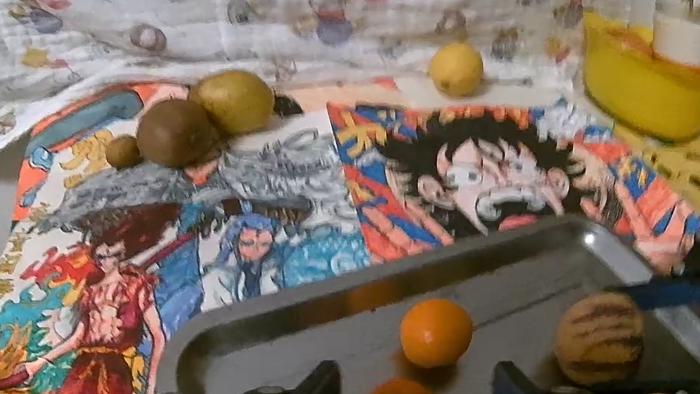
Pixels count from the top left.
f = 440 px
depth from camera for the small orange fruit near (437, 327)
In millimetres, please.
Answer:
206 mm
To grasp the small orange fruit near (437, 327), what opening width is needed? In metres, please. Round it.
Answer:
0.04 m
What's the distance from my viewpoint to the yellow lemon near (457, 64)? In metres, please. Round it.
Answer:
0.42 m
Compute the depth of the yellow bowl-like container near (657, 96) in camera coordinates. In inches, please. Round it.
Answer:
16 in
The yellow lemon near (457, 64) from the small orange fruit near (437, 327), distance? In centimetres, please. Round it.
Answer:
31 cm
